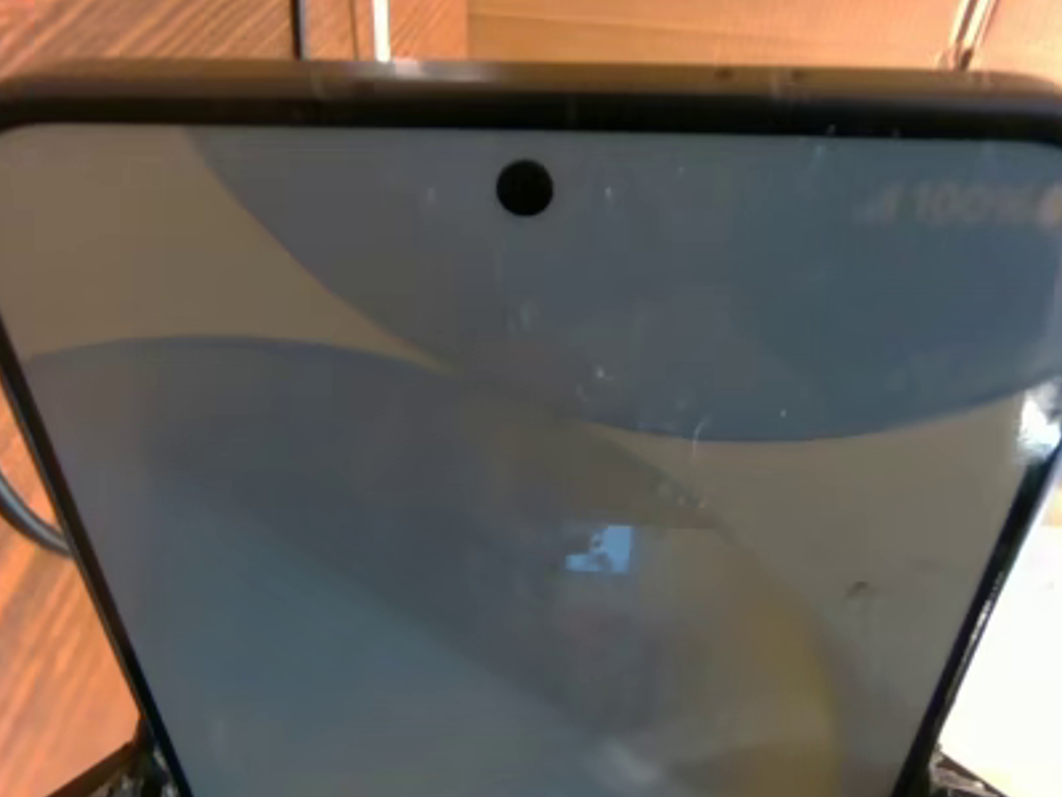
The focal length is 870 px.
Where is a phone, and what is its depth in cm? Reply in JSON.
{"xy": [548, 373], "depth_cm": 6.1}
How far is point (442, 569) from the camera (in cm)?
7.1
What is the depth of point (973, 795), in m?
0.078
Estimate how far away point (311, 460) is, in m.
0.066
